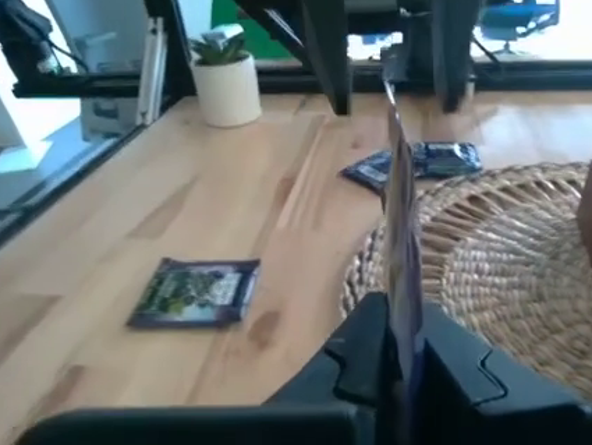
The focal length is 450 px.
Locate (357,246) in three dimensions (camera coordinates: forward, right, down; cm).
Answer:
(34.5, 4.8, 1.8)

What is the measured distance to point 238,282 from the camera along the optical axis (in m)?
0.323

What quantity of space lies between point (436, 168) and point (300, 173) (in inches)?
5.29

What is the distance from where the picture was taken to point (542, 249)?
0.305m

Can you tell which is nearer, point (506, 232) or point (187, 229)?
point (506, 232)

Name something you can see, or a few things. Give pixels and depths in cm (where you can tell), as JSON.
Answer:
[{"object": "tea sachet", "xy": [397, 190]}, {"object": "loose sachet", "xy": [198, 290], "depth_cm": 32.2}]

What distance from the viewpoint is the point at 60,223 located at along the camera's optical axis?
432 millimetres

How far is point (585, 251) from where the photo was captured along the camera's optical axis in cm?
29.6

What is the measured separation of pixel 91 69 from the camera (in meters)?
0.784

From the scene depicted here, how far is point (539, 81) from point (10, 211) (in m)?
0.627

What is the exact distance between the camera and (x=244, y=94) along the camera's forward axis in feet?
1.868

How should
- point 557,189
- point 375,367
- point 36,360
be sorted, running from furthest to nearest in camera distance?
1. point 557,189
2. point 36,360
3. point 375,367

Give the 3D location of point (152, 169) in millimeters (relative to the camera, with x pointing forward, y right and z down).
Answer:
(506, -150, -56)

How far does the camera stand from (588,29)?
2624 mm

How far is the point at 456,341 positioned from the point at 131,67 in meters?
0.794

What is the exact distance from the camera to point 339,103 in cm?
11.7

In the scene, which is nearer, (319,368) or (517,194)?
(319,368)

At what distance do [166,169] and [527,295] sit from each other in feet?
1.242
